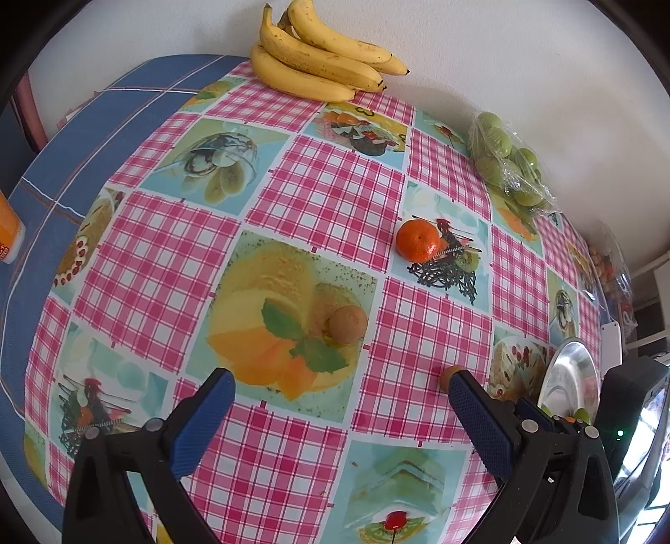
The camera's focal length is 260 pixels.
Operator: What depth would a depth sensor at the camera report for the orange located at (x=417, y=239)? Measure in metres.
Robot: about 0.196m
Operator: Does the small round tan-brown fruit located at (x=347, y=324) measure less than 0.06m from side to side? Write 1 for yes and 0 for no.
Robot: 1
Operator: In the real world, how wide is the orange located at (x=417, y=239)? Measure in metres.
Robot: about 0.036m
